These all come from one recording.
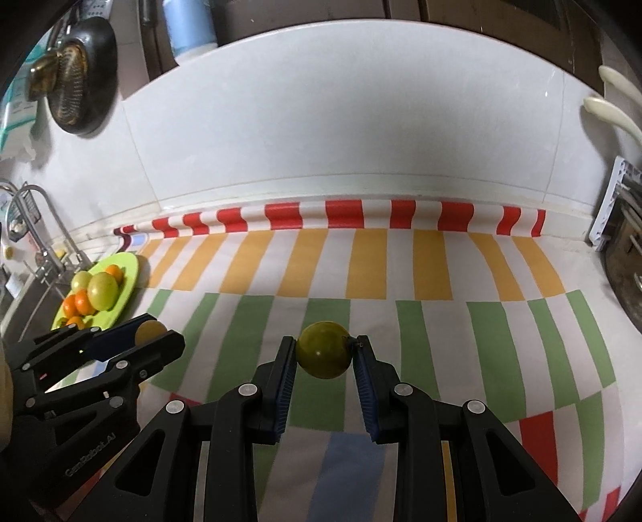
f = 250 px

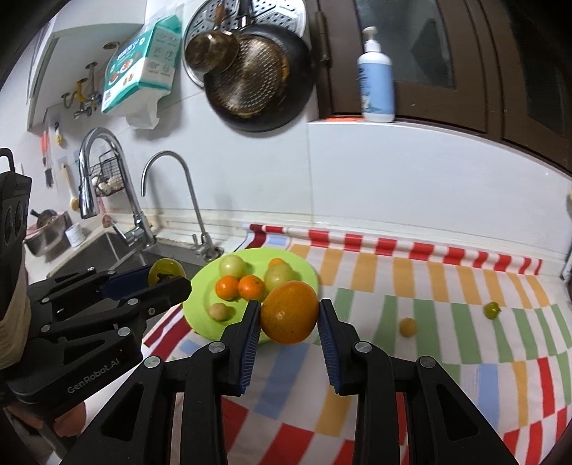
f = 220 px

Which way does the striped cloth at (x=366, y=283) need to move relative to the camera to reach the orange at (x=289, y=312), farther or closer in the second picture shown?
Closer

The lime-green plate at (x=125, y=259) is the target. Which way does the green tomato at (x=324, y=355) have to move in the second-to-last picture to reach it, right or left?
Left

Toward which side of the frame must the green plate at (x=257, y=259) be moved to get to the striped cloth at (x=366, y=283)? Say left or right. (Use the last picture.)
Right

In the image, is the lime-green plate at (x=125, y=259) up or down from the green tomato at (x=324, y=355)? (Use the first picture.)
Up

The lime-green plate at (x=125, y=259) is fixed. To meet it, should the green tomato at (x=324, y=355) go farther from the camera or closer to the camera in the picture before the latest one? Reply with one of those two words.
Farther

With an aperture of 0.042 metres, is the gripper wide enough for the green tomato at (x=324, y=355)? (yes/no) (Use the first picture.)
Yes

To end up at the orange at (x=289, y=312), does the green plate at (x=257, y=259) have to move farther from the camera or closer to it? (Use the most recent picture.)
Closer

